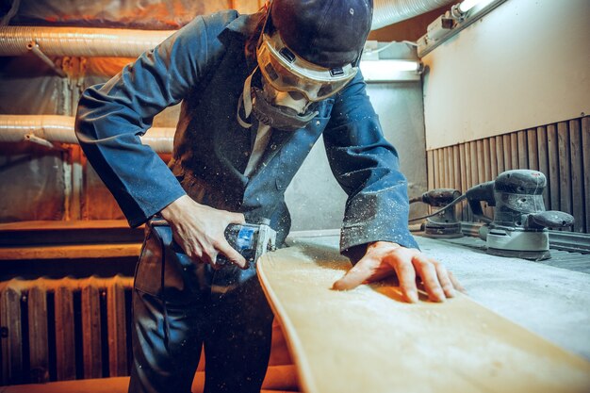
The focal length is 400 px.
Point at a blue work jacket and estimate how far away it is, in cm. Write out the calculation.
Position in the image: (228, 143)
Endpoints: (84, 95), (406, 188)
Size in pixels = sqrt((406 - 84)**2 + (188 - 95)**2) = 335 px
Real size ~ 68.0 cm
Depth = focal length * real size / size in pixels = 400 * 68.0 / 335 = 81.2 cm
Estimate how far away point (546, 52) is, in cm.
100.5
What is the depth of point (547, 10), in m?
0.992
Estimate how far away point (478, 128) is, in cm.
125.9
